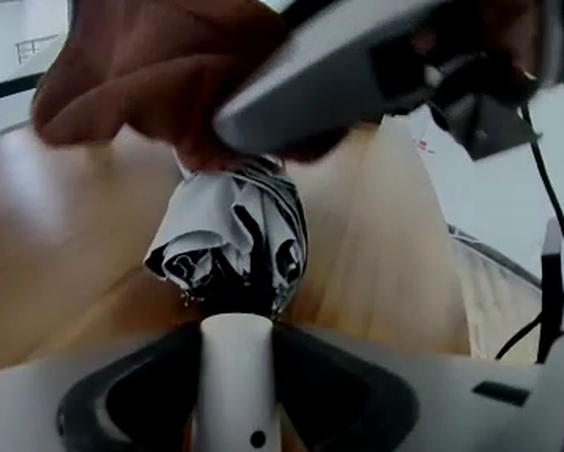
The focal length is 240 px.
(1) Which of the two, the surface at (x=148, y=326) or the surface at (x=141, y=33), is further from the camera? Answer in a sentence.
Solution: Out of the surface at (x=148, y=326) and the surface at (x=141, y=33), the one further from the camera is the surface at (x=148, y=326).
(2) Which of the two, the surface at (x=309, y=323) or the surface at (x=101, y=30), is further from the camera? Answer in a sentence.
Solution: Out of the surface at (x=309, y=323) and the surface at (x=101, y=30), the one further from the camera is the surface at (x=309, y=323).
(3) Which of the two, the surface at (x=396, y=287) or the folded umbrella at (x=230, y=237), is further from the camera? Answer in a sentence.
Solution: Out of the surface at (x=396, y=287) and the folded umbrella at (x=230, y=237), the one further from the camera is the surface at (x=396, y=287).
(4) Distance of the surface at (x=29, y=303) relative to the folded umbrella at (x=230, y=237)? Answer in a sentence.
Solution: The vector from the folded umbrella at (x=230, y=237) to the surface at (x=29, y=303) has a length of 12.7 cm.
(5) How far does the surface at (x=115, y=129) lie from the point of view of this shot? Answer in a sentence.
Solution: From the viewpoint of this photo, the surface at (x=115, y=129) is 8.6 cm away.
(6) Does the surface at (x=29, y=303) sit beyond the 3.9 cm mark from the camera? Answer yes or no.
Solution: Yes
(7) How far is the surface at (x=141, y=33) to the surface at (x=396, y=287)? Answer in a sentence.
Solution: The surface at (x=396, y=287) lies at a distance from the surface at (x=141, y=33) of about 22.4 cm.
